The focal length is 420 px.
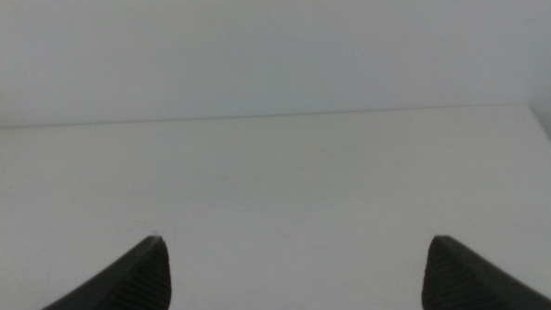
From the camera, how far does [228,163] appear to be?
550 mm

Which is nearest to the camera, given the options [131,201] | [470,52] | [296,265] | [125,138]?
[296,265]

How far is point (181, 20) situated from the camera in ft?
1.835

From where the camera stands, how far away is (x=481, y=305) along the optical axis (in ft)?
0.293

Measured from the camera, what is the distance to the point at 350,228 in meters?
0.436

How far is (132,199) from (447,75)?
0.437 metres

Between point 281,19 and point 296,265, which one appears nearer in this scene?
point 296,265

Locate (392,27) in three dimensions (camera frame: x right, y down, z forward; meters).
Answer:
(0.147, -0.161, 0.531)

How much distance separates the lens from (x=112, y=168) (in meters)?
0.567

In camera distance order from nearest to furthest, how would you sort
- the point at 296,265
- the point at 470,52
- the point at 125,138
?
the point at 296,265 → the point at 470,52 → the point at 125,138

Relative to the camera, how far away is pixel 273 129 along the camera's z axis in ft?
1.990

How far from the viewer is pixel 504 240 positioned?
39.9 cm

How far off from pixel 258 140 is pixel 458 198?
0.265 m

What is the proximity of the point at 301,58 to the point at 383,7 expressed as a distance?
122 millimetres

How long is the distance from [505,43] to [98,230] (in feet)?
1.758

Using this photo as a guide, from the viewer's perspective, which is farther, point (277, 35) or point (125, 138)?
point (125, 138)

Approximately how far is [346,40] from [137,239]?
1.161 feet

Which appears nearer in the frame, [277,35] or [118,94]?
[277,35]

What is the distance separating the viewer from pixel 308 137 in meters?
0.580

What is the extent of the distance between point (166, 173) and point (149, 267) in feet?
1.508

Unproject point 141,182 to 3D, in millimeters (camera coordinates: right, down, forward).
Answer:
(-171, 35, 537)

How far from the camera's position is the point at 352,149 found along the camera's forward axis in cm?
54.5

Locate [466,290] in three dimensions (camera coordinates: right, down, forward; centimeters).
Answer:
(4.3, 3.0, 9.5)
